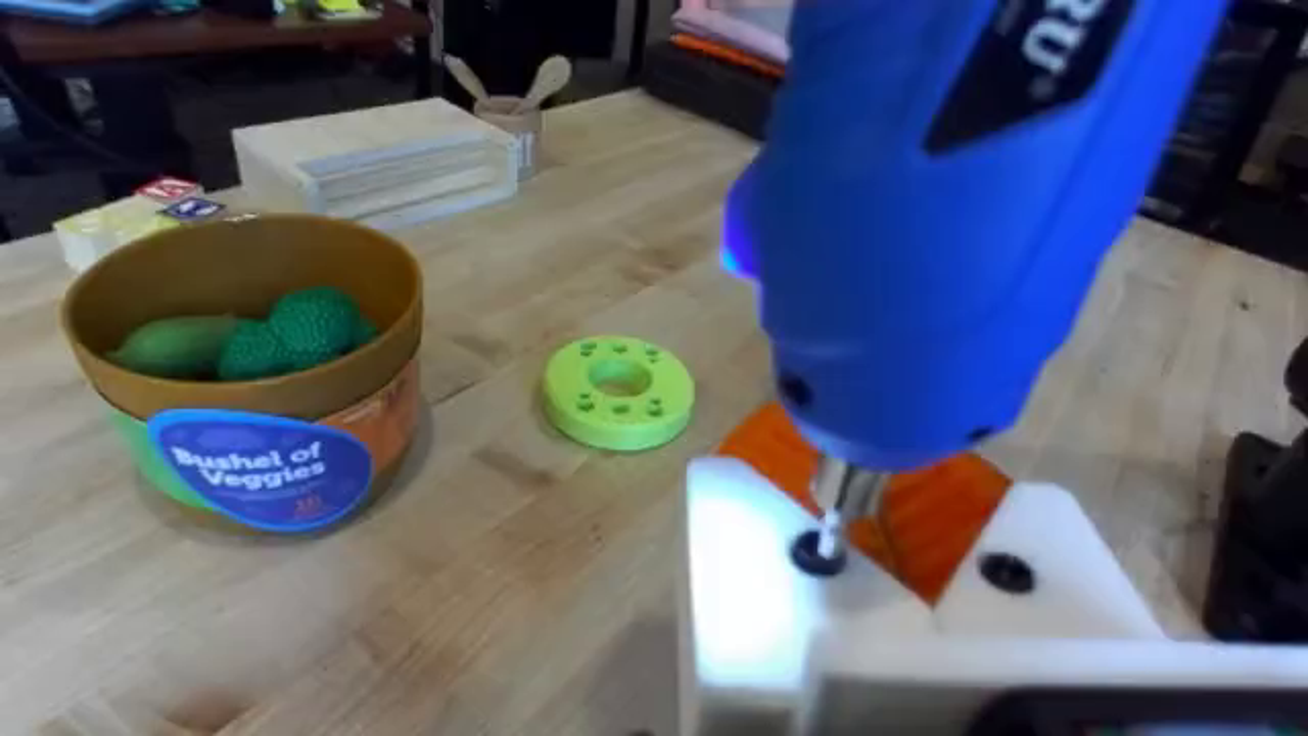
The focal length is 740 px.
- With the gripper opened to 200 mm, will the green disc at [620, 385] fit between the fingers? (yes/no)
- Yes
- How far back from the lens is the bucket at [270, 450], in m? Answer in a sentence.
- From the lens, the bucket at [270, 450] is about 0.30 m away.
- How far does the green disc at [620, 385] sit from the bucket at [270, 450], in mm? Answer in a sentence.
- Measured in 3D, the distance from the bucket at [270, 450] to the green disc at [620, 385] is 204 mm.
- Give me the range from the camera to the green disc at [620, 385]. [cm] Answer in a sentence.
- Along the camera's viewing axis, the green disc at [620, 385] is 45 cm out.
